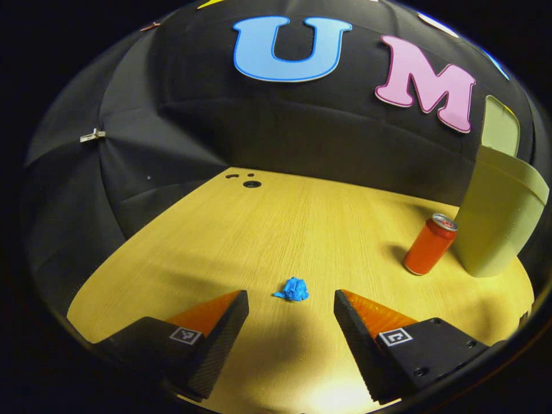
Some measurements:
Is the spot at pixel column 440, row 225 set back farther from the camera than the spot at pixel column 307, row 333? (Y/N)
Answer: Y
what is distance of the spot at pixel column 266, row 159 to the camera
Use m. Use a full sentence.
Answer: The estimated depth of the spot at pixel column 266, row 159 from the camera is 0.590 meters.
the camera and the spot at pixel column 350, row 105 more than 0.65 meters apart? (Y/N)
Answer: N
The spot at pixel column 361, row 104 and the spot at pixel column 268, row 172: which is further from the camera? Use a full sentence.
Answer: Between the spot at pixel column 361, row 104 and the spot at pixel column 268, row 172, the one lying at greater depth is the spot at pixel column 268, row 172.
